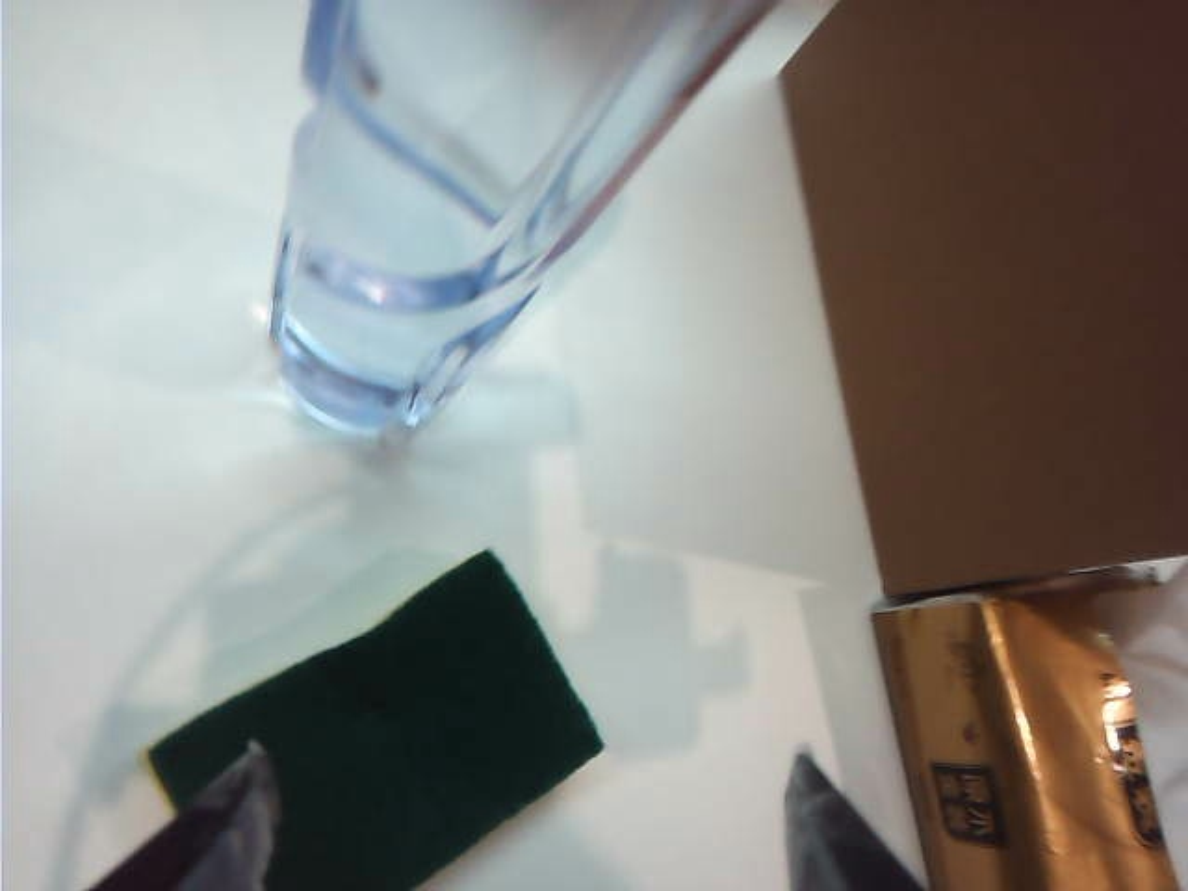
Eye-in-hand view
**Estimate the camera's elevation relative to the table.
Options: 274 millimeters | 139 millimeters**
274 millimeters

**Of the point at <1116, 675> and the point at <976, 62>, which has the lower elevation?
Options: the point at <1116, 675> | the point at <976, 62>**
the point at <1116, 675>

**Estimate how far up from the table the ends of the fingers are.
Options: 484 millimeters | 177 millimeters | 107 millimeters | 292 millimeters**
177 millimeters

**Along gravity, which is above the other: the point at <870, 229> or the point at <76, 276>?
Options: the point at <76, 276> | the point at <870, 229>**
the point at <870, 229>

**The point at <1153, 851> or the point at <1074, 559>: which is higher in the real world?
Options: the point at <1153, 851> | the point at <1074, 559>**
the point at <1074, 559>

